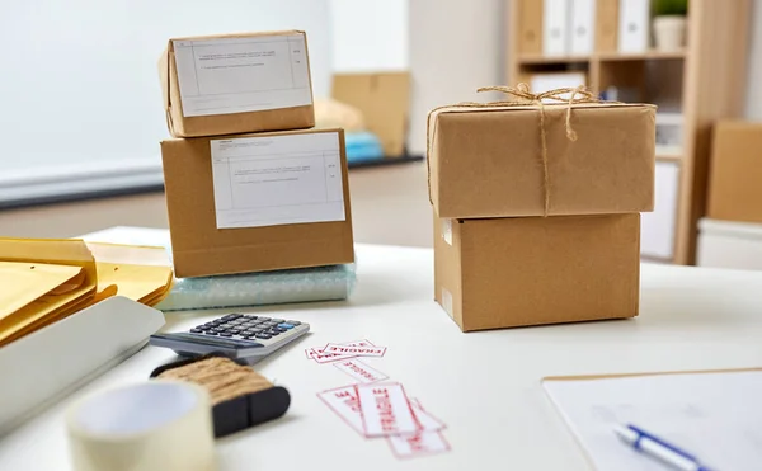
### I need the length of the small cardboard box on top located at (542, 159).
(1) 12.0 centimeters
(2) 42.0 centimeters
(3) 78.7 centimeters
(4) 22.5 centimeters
4

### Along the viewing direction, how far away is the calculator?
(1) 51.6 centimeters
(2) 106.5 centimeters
2

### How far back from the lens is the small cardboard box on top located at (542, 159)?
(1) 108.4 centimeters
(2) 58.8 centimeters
1

